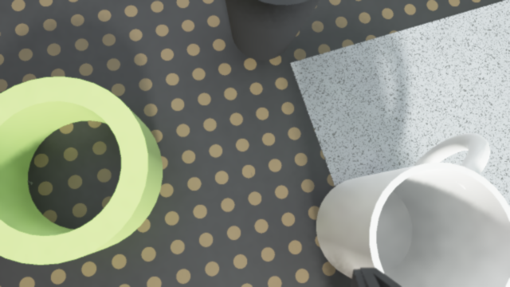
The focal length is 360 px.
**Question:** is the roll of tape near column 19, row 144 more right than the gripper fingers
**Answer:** No

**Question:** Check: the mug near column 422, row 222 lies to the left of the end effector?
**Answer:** No

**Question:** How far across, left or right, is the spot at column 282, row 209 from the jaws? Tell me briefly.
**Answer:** 5 centimeters right.

